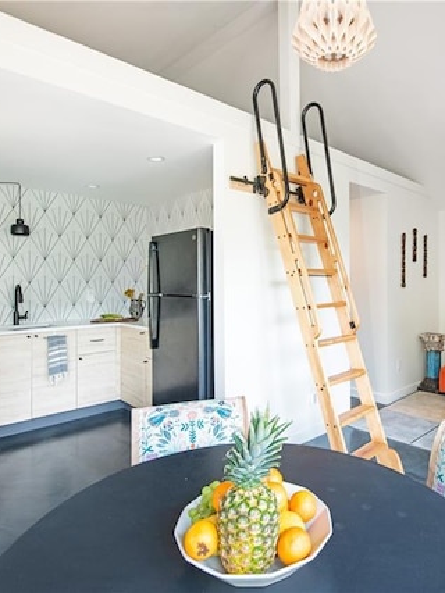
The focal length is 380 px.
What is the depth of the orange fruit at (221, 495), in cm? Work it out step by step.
Endpoints: (230, 480), (214, 511)
Actual size ≈ 7.6 cm
Size in the image = sqrt((230 - 214)^2 + (511 - 480)^2) = 35 px
Depth = focal length * actual size / size in the image = 380 * 7.6 / 35 = 82.5 cm
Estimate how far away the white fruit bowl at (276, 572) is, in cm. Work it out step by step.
Endpoints: (179, 551), (333, 523)
Actual size ≈ 31.0 cm
Size in the image = sqrt((333 - 179)^2 + (551 - 523)^2) = 157 px
Depth = focal length * actual size / size in the image = 380 * 31.0 / 157 = 75.0 cm
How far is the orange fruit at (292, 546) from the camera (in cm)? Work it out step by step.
Endpoints: (293, 527), (293, 564)
Actual size ≈ 7.3 cm
Size in the image = 564 - 527 = 37 px
Depth = focal length * actual size / size in the image = 380 * 7.3 / 37 = 75.0 cm
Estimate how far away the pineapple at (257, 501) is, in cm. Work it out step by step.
Endpoints: (258, 410), (243, 574)
Actual size ≈ 30.5 cm
Size in the image = sqrt((258 - 243)^2 + (574 - 410)^2) = 165 px
Depth = focal length * actual size / size in the image = 380 * 30.5 / 165 = 70.2 cm
